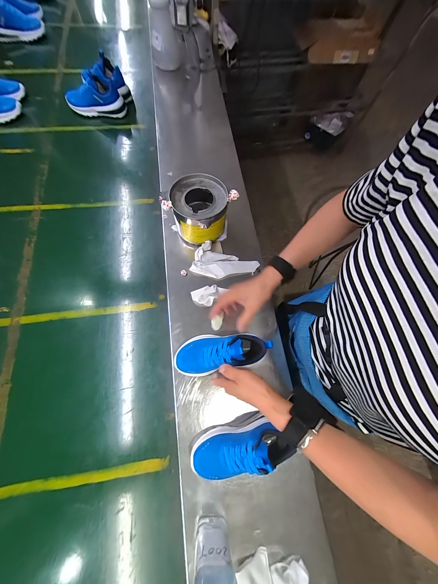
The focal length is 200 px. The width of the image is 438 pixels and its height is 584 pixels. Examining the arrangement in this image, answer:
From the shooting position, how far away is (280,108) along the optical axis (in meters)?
1.378

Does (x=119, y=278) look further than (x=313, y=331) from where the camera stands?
Yes

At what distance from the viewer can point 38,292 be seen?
52.0cm

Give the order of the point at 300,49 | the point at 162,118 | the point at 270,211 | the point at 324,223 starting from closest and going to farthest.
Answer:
the point at 324,223 < the point at 162,118 < the point at 300,49 < the point at 270,211

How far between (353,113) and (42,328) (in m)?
2.151

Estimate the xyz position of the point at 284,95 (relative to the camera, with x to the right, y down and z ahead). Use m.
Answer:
(0.436, -1.296, 1.327)

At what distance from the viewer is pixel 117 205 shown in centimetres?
62.5

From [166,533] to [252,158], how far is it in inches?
77.36

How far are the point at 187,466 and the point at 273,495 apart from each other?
0.182m

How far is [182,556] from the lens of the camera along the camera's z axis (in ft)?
1.245

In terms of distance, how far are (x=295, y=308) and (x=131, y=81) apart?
1.179 metres

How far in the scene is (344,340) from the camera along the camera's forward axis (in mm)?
273

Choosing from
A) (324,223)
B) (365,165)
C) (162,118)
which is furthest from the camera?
(365,165)

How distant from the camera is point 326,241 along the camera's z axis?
358 mm

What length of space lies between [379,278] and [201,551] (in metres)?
0.476

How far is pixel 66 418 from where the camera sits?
0.429m

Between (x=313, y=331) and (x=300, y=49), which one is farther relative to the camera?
(x=300, y=49)

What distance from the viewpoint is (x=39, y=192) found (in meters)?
0.638

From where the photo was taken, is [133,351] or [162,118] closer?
[133,351]

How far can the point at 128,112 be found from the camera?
775 millimetres

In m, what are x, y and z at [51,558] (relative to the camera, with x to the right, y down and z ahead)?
(-0.324, 0.516, 0.389)

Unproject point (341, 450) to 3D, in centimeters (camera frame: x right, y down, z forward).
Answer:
(14.9, 19.2, 24.5)

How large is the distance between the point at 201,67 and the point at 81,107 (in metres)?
0.531
